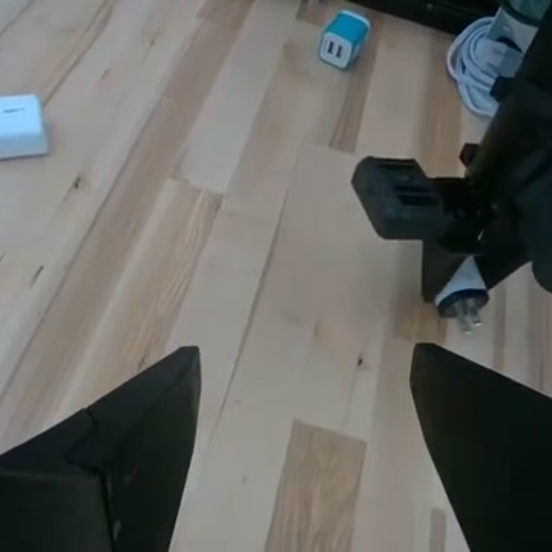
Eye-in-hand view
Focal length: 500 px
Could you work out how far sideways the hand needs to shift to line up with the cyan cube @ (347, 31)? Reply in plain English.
Compared with the fingertips, the cyan cube @ (347, 31) sits off to the side by 6.1 cm right.
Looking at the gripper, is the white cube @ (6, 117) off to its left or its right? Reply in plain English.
For alignment with the white cube @ (6, 117), the direction of travel is left.
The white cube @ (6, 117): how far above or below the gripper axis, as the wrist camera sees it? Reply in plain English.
Viewed through the wrist-mounted camera, the white cube @ (6, 117) is displaced vertically from the gripper's boresight by 4.6 cm up.
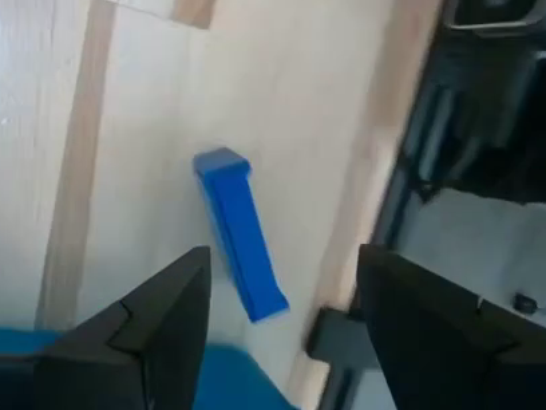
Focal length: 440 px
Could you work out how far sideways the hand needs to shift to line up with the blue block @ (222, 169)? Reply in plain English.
Compared with the fingertips, the blue block @ (222, 169) sits off to the side by 2.0 cm left.
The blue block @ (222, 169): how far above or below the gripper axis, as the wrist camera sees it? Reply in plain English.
Viewed through the wrist-mounted camera, the blue block @ (222, 169) is displaced vertically from the gripper's boresight by 1.1 cm up.
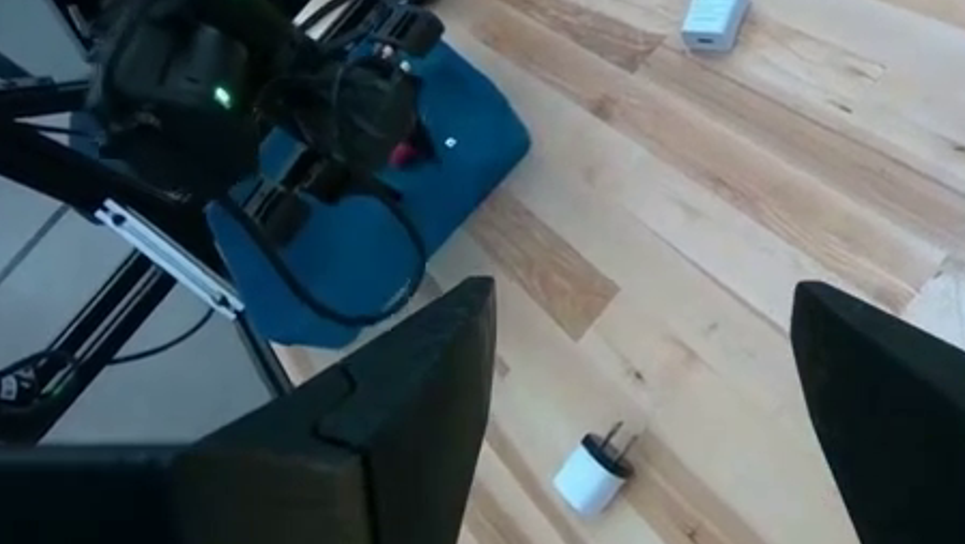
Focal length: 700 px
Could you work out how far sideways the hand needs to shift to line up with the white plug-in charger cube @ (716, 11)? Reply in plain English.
Compared with the fingertips, the white plug-in charger cube @ (716, 11) sits off to the side by 8.7 cm right.
